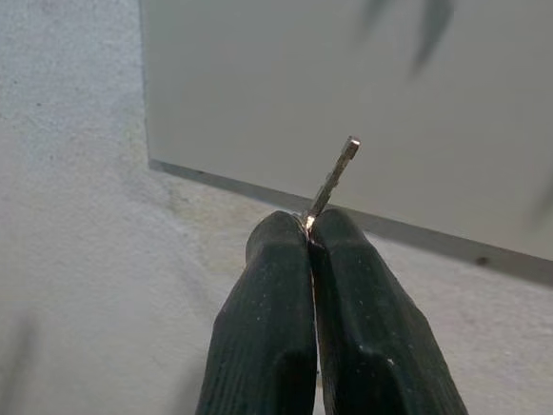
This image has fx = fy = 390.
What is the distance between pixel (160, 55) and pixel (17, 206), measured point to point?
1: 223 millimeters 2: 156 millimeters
2
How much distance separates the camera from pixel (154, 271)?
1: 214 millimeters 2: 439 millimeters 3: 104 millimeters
1
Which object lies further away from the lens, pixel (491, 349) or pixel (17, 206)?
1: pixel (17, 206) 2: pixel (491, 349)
1
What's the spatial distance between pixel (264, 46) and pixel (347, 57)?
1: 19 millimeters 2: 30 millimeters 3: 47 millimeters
2
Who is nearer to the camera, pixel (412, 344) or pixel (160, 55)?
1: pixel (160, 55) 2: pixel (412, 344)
2
